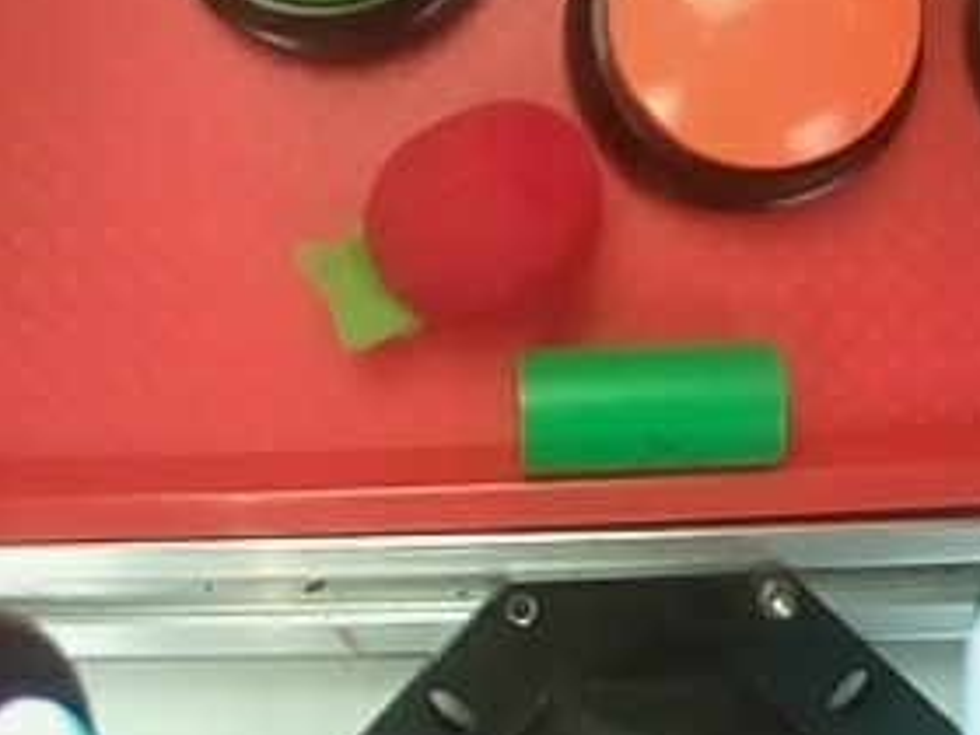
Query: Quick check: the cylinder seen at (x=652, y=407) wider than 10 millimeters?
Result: Yes
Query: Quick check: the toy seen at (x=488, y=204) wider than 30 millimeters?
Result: Yes
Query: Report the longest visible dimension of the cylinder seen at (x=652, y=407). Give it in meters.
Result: Approximately 0.062 meters
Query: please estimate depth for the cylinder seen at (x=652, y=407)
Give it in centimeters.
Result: Approximately 26.5 centimeters
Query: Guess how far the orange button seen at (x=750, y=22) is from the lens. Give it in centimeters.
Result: Approximately 25.4 centimeters
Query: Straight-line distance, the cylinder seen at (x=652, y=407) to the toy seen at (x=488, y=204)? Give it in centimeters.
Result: Approximately 6.1 centimeters
